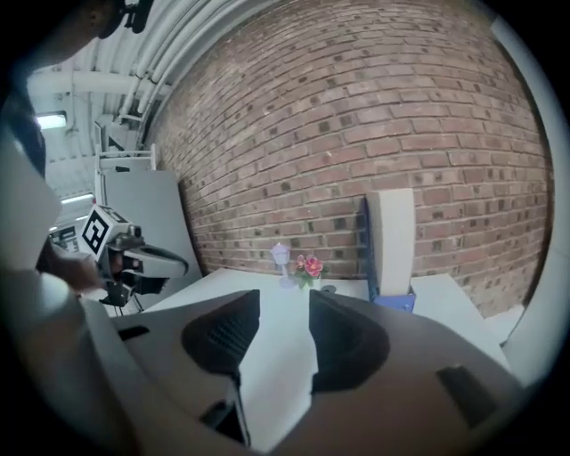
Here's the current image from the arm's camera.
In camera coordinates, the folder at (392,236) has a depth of 19.6 centimeters.
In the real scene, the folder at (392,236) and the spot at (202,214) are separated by 98.2 centimeters, point to point.
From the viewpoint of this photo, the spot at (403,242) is 18.7 centimeters away.
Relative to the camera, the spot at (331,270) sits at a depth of 52.2 centimeters.
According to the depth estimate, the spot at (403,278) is 19.6 centimeters from the camera.
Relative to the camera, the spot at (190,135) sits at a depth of 72.6 centimeters.
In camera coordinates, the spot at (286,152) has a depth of 48.7 centimeters.
